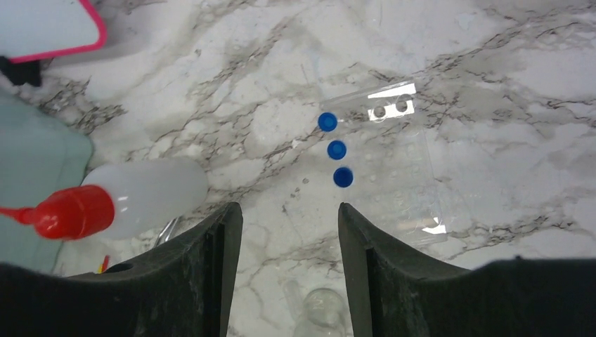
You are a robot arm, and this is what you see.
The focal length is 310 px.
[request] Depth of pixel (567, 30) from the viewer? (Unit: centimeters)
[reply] 23.8 cm
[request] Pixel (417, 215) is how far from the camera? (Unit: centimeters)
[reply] 27.6 cm
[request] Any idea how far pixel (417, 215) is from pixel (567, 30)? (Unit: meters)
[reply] 0.188 m
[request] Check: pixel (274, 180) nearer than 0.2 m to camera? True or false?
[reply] False
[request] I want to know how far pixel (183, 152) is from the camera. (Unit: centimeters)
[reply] 31.5 cm
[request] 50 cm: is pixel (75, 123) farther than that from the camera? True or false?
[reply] False
